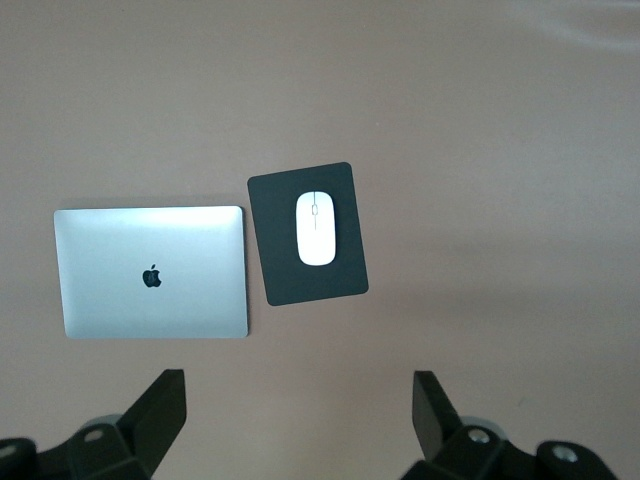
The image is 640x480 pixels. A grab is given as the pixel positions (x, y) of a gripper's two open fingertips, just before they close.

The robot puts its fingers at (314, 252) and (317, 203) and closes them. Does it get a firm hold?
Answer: No

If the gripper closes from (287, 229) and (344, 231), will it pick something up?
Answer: Yes

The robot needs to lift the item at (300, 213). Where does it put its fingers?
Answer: [[291, 229], [340, 226]]

